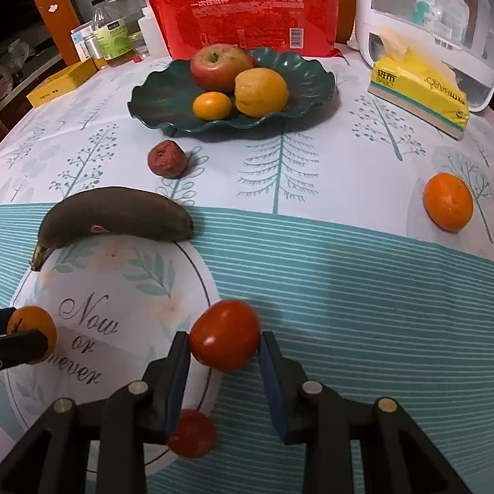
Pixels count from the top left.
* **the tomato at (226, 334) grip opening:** 3 centimetres
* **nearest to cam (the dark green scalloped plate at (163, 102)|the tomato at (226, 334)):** The tomato
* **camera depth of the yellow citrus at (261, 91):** 18 centimetres
